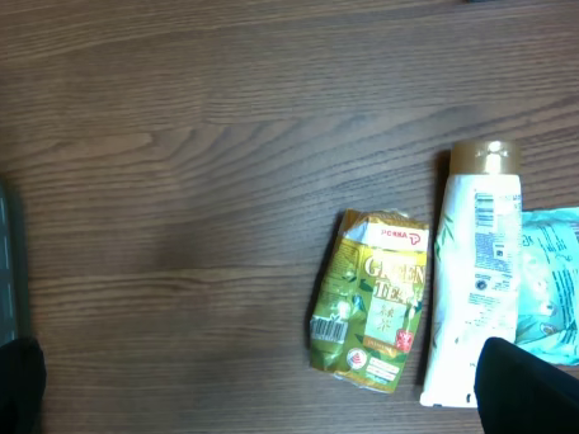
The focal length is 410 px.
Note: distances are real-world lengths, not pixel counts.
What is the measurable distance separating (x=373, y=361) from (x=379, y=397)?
0.064 metres

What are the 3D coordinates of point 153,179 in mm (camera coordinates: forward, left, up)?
(354, 121, 33)

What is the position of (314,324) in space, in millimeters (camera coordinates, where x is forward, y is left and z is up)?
(329, -19, -85)

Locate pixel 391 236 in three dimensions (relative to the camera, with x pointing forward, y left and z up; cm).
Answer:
(30.7, -7.3, -1.4)

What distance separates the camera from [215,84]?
1.182 ft

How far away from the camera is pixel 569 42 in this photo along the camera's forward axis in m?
0.371

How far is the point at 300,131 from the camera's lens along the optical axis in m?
0.360

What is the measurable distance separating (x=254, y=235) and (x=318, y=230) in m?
0.054

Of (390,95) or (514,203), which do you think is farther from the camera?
(390,95)

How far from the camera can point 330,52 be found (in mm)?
365

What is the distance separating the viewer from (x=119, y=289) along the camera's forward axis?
34.9cm

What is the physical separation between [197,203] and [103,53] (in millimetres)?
163

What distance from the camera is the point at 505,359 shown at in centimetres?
8.3

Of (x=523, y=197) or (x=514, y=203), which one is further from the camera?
(x=523, y=197)

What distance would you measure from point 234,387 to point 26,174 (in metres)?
0.265

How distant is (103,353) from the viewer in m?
0.346

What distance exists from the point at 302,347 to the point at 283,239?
0.304 feet

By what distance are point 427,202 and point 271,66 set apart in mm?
179

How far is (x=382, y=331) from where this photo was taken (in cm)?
31.5

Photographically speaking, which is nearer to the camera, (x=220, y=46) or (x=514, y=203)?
(x=514, y=203)

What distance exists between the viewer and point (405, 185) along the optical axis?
36.1cm
